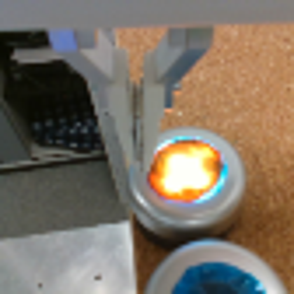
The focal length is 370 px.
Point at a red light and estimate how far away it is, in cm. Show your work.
Pixel: (187, 169)
Opposite edges: (152, 171), (218, 171)
Span in pixels = 218 − 152 = 66 px
Real span ≈ 3.7 cm
Depth = focal length × real span ÷ span in pixels = 370 × 3.7 ÷ 66 = 20.7 cm
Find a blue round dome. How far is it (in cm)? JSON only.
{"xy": [218, 278], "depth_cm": 16.4}
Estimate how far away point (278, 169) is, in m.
0.24
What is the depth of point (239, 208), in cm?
20.2
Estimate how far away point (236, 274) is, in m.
0.16
